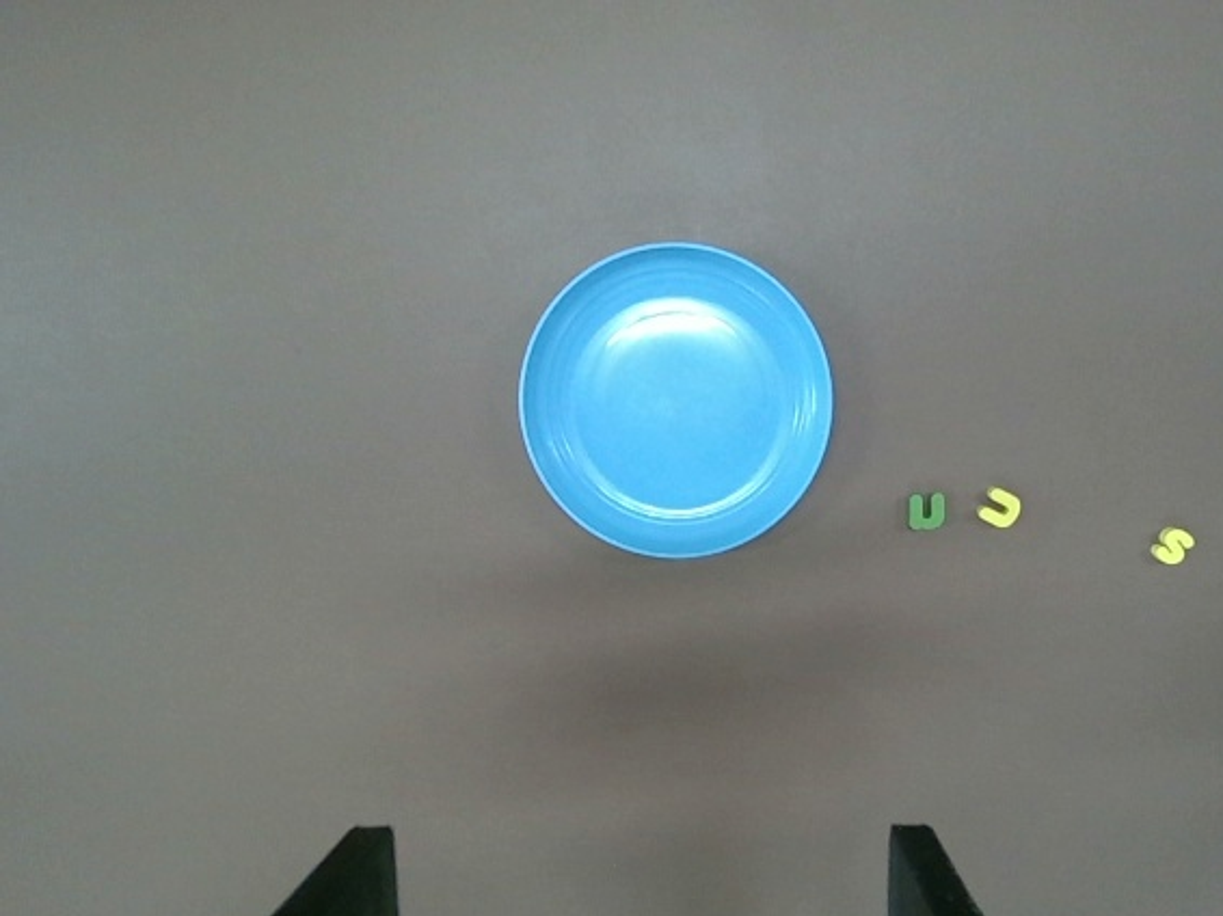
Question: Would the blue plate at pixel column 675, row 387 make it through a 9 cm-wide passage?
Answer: no

